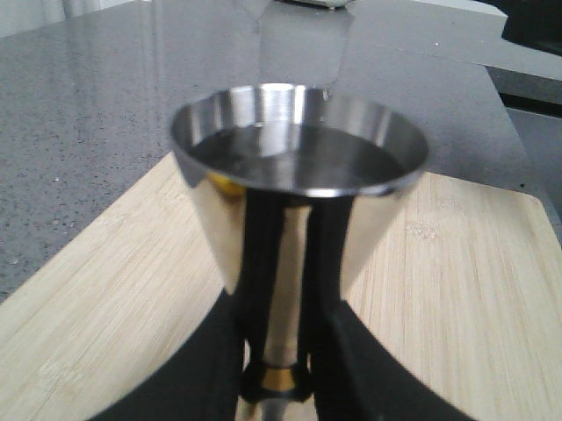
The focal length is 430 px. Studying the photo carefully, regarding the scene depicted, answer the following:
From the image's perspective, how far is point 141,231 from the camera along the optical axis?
0.249 m

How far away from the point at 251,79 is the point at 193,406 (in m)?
0.504

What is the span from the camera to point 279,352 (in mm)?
94

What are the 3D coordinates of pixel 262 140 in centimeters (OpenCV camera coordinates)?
(-0.4, -1.3, 10.5)

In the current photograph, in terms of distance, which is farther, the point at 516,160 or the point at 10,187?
the point at 516,160

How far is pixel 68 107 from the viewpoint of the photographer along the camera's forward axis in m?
0.409

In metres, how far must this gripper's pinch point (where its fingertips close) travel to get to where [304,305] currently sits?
0.036

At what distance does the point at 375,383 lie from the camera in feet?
0.235

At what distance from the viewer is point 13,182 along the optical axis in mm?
301

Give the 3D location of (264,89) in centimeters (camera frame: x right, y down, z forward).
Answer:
(-0.4, -2.5, 10.5)

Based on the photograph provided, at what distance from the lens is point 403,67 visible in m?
0.660

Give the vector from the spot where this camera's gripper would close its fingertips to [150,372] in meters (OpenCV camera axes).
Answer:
(-0.053, 0.041, 0.063)

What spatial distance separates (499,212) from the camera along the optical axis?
31.5cm

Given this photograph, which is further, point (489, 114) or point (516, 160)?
point (489, 114)

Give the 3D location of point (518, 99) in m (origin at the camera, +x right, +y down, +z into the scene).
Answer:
(0.407, -0.160, 0.751)

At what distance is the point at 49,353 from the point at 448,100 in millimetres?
525

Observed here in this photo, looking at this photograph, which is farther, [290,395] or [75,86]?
[75,86]

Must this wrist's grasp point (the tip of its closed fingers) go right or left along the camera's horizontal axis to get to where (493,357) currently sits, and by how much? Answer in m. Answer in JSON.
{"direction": "right", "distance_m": 0.101}

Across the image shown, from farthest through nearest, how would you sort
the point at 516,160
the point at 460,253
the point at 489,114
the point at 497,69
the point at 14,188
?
the point at 497,69
the point at 489,114
the point at 516,160
the point at 14,188
the point at 460,253

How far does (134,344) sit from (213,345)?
12.4 cm

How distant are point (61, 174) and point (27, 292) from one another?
0.445 feet

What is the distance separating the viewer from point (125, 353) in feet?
0.607

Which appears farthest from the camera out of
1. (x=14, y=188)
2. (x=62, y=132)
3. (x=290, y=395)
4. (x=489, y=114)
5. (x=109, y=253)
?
(x=489, y=114)

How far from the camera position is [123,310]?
20.3 centimetres

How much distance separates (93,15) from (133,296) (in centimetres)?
61.1

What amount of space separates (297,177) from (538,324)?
19.5 centimetres

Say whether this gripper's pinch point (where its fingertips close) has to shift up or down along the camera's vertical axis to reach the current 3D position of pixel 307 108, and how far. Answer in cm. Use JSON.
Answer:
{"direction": "up", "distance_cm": 5.4}
